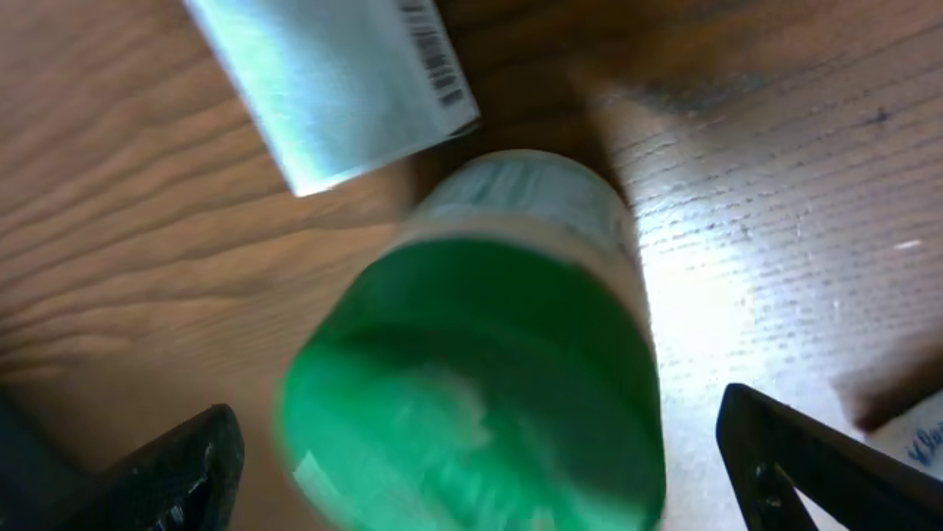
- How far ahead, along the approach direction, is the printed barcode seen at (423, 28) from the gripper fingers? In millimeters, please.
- 51 millimeters along the approach axis.
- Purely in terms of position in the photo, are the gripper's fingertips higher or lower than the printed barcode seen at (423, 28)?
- In the photo, the gripper's fingertips appear lower than the printed barcode seen at (423, 28).
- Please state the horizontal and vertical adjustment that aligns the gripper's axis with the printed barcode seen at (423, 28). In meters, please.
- Go 0.010 meters to the left and 0.075 meters up.
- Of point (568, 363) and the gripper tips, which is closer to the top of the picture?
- Point (568, 363) is closer to the top edge than the gripper tips.
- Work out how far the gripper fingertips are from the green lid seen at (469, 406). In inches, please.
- Distance is 1.2 inches.
